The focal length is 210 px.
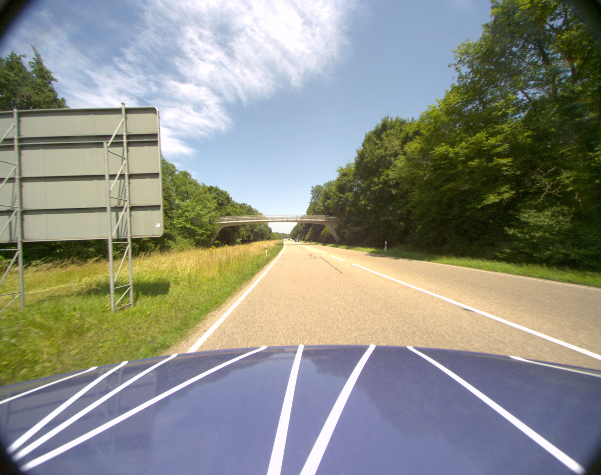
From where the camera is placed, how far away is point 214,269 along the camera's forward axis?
8.57 metres

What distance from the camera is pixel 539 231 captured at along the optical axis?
965cm

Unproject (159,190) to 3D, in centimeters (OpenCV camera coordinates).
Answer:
(-344, -119, 508)

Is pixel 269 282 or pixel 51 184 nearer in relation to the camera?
pixel 51 184

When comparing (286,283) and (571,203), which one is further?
(571,203)

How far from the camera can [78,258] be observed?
1569cm

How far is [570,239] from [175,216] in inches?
1389

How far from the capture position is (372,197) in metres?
23.9

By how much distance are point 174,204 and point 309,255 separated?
73.9 feet

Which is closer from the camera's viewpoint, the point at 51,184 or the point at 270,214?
the point at 51,184

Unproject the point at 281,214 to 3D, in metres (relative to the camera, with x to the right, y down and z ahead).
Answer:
(-4.50, -5.72, 47.82)

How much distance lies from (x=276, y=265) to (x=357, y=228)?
27787 millimetres

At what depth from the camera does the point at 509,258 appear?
10.9m

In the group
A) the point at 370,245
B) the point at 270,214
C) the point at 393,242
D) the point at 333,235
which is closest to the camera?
the point at 393,242

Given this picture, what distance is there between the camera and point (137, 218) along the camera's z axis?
506 cm

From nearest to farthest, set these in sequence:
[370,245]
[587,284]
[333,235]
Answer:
[587,284] → [370,245] → [333,235]

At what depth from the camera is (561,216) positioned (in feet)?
32.4

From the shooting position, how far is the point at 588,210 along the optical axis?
9822 millimetres

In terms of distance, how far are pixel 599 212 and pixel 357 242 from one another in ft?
93.8

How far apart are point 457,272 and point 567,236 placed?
16.6 ft

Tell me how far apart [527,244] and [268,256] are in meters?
15.5

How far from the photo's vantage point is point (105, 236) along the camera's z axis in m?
4.76

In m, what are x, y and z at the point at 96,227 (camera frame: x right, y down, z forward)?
(-4.91, -0.29, 5.05)
